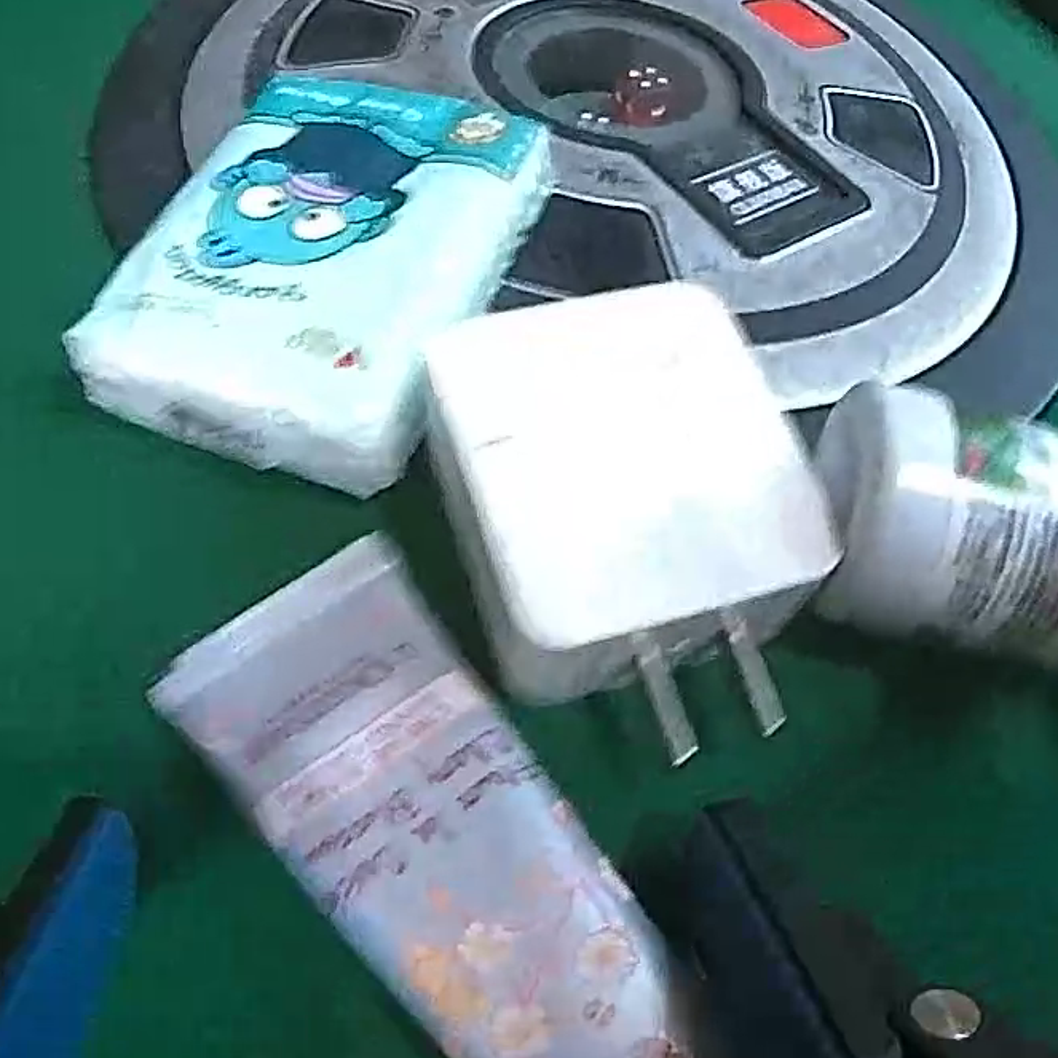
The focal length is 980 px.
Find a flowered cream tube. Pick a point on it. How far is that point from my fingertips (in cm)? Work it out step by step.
Where the fingertips would meet: pixel (404, 812), depth ≈ 13.1 cm
Flowered cream tube: pixel (460, 889), depth ≈ 10.6 cm
Ahead = object depth - fingertip depth = 10.6 - 13.1 = -2.5 cm
Right of the fingertips ≈ 0.6 cm
Down from the fingertips ≈ 0.3 cm
Distance = sqrt(ahead^2 + right^2 + down^2) = sqrt((-2.5)^2 + 0.6^2 + 0.3^2) = 2.6 cm
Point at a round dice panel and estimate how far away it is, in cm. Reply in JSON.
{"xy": [619, 120], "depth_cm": 18.9}
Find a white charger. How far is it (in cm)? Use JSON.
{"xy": [619, 471], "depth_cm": 12.1}
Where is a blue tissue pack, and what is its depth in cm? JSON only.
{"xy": [308, 280], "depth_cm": 14.2}
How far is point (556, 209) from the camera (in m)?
0.175
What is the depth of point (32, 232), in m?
0.179
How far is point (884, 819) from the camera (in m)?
0.123
